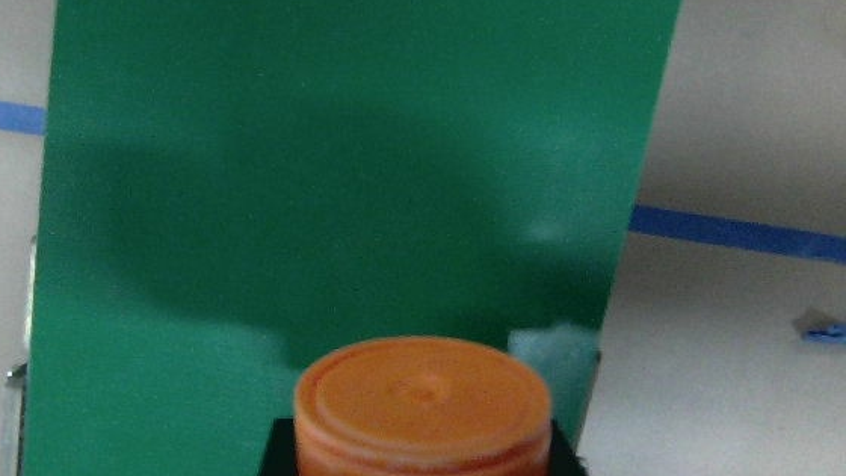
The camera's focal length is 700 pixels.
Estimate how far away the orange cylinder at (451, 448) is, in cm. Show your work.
Actual span ≈ 4.4 cm
Edge pixels: (296, 448), (547, 448)
Span in the image = 547 - 296 = 251 px
Distance from the camera = focal length * actual span / span in the image = 700 * 4.4 / 251 = 12.3 cm
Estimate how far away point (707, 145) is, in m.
0.245
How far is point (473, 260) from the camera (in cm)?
17.8
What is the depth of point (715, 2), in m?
0.235
